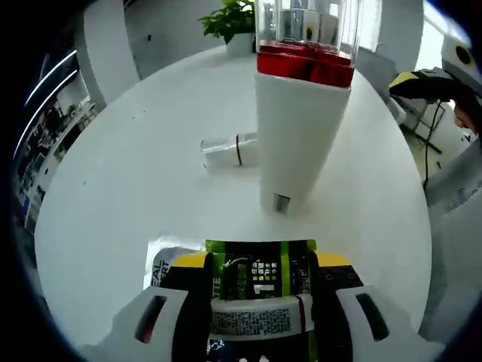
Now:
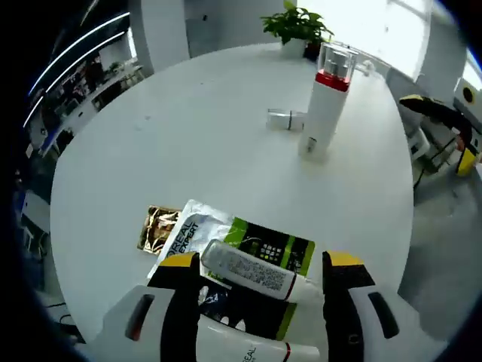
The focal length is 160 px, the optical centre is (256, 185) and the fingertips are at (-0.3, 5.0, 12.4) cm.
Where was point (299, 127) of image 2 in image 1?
[254, 160]
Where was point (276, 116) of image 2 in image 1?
[214, 152]
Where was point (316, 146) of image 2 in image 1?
[290, 204]
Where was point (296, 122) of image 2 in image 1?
[248, 154]
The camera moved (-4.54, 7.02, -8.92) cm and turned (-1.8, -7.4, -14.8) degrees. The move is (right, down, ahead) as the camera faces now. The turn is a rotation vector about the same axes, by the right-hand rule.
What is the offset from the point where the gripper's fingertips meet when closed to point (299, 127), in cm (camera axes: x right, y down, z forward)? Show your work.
Same point in image 1: (254, 160)
Lens distortion: too large to triangulate
Depth by eye ≈ 25.7 cm
Right of the camera ≈ 7.4 cm
Down from the camera ≈ -10.2 cm
Offset = (right, down, depth) - fingertips = (7.4, -10.2, 25.7) - (-0.3, 5.0, 12.4) = (7.7, -15.2, 13.3) cm
Between the fingers? no
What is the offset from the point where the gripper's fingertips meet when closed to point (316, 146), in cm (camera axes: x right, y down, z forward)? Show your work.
Same point in image 1: (290, 204)
Lens distortion: small
With the camera's turn undone = (290, 204) rotated by (1.8, 7.4, 14.8) degrees = (306, 211)
Parallax in y = 211 - 146 = 65 px
Pixels from centre = 211 - 185 = 26 px
Depth = (focal length * move down - pixels from centre * move ahead) / parallax = (160 * 7.02 - 26 * (-8.92)) / 65 = (1123.2 - (-231.92)) / 65 = 1355.12 / 65 = 20.8 cm
Right of the camera ≈ 8.4 cm
Down from the camera ≈ -5.5 cm
Offset = (right, down, depth) - fingertips = (8.4, -5.5, 20.8) - (-0.3, 5.0, 12.4) = (8.7, -10.5, 8.4) cm
Between the fingers? no
